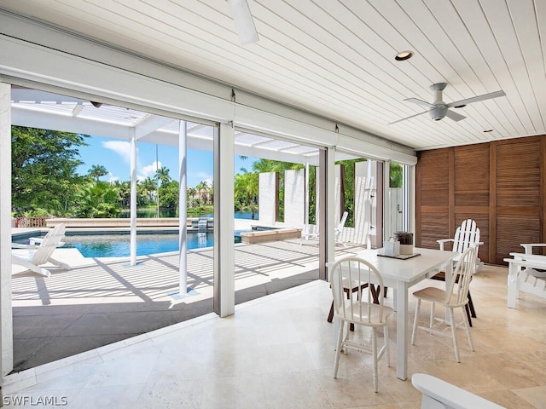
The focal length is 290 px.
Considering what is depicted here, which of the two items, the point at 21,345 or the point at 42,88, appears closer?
the point at 42,88

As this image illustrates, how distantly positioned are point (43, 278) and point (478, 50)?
21.2 ft

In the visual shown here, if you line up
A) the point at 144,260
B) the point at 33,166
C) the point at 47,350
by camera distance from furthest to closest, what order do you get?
1. the point at 33,166
2. the point at 144,260
3. the point at 47,350

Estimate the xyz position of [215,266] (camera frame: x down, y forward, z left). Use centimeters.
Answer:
(70, 328, 65)

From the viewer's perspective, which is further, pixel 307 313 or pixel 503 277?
pixel 503 277

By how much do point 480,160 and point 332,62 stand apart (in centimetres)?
519

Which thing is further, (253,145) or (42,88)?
(253,145)

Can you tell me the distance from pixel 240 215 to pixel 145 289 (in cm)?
1283

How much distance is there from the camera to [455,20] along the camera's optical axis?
1983 mm

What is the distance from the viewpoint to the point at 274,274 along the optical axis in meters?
5.12

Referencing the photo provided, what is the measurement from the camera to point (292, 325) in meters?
3.04

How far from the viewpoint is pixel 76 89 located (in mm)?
2273

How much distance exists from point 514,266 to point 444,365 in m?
2.23

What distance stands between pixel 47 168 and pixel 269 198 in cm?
900

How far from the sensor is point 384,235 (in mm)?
6289

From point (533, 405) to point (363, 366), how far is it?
41.9 inches

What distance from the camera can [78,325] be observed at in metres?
3.04

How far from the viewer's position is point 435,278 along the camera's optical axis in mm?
4246

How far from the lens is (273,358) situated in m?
2.42

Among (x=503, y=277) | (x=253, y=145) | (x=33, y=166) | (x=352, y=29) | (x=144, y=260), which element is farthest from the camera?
(x=33, y=166)

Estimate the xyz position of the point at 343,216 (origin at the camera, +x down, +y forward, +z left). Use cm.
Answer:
(38, 897, -219)

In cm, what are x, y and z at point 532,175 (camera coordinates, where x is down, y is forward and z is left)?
(-56, 550, -495)

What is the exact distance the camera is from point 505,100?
3619mm
